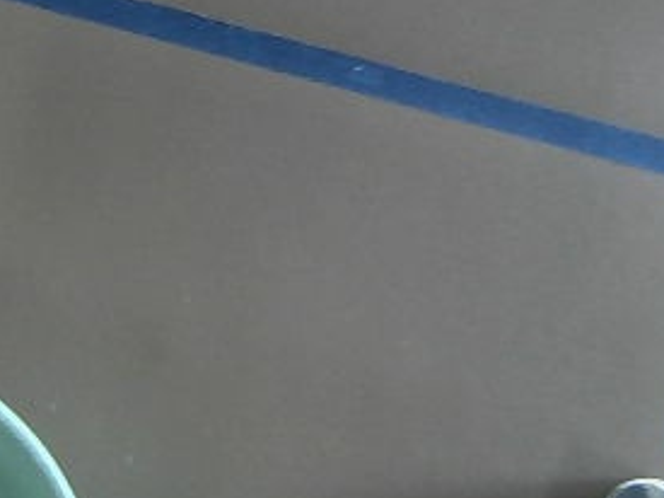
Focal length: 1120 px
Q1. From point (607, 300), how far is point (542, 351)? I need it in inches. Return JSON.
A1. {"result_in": 0.9}

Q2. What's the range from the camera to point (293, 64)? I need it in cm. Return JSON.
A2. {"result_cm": 31.9}

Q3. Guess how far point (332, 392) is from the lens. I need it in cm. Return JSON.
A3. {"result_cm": 31.9}

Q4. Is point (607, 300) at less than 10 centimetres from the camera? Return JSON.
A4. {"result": false}

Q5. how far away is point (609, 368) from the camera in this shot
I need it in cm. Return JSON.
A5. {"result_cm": 32.7}

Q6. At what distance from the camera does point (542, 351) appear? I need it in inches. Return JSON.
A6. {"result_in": 12.8}

